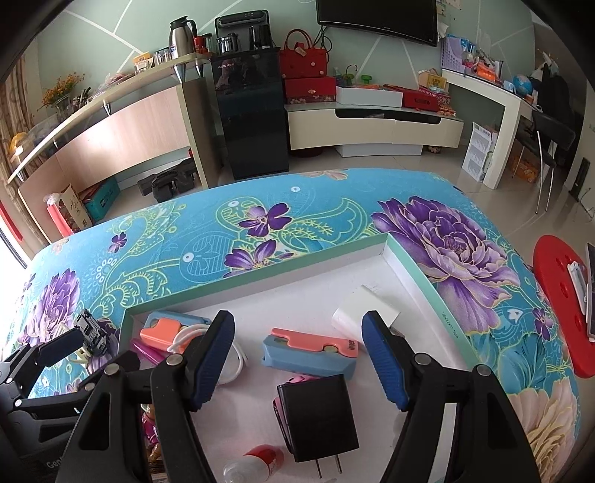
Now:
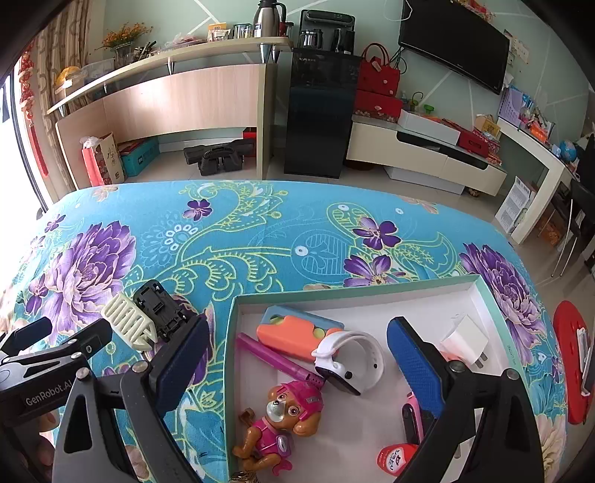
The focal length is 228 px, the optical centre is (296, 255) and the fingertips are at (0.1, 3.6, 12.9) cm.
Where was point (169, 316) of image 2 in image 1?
[93, 334]
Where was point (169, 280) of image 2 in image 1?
[99, 307]
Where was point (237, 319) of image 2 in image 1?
[132, 328]
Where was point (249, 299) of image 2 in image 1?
[136, 310]
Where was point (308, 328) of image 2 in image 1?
[176, 327]
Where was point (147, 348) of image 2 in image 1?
[86, 363]
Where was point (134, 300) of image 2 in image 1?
[74, 327]
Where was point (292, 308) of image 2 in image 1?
[169, 311]
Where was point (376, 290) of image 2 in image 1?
[243, 279]
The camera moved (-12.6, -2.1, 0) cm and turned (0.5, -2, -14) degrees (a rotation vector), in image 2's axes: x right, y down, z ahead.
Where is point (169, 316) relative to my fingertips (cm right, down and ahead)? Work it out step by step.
Match in image 1: (93, 334)
Lens distortion: too large to triangulate
Estimated depth ≈ 17.8 cm
Right of the camera ≈ -11.4 cm
Down from the camera ≈ 5.5 cm
From the fingertips = (right, down, depth) - fingertips = (-11.4, 5.5, 17.8) - (0.1, 3.6, 12.9) = (-11.5, 1.9, 4.9) cm
Between the fingers? no
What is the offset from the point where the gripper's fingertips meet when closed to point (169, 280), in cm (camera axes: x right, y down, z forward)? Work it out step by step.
Match in image 1: (99, 307)
Lens distortion: too large to triangulate
Estimated depth ≈ 22.2 cm
Right of the camera ≈ -14.0 cm
Down from the camera ≈ 2.7 cm
From the fingertips = (right, down, depth) - fingertips = (-14.0, 2.7, 22.2) - (0.1, 3.6, 12.9) = (-14.1, -0.9, 9.3) cm
Between the fingers? no
